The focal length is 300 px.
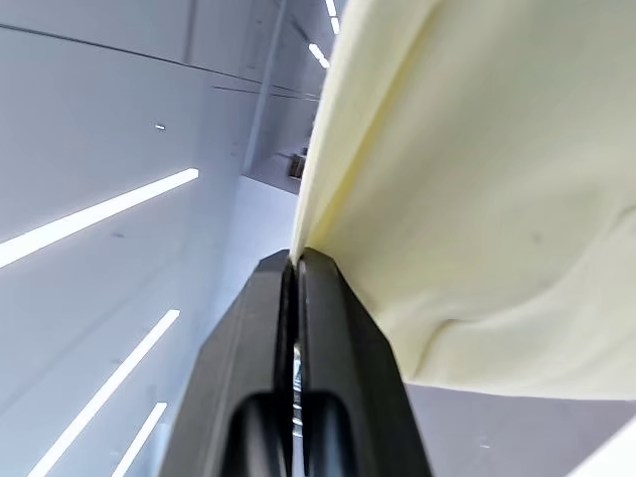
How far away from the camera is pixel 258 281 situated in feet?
0.241

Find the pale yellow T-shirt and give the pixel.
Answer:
(480,189)

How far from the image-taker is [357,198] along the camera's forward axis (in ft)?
0.281

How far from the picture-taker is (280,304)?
0.219 ft

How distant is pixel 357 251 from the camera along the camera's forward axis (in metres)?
0.091

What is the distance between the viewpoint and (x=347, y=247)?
89 millimetres

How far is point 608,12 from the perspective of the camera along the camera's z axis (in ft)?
0.367

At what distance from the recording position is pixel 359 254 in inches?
3.60

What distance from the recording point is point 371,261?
9.4 cm
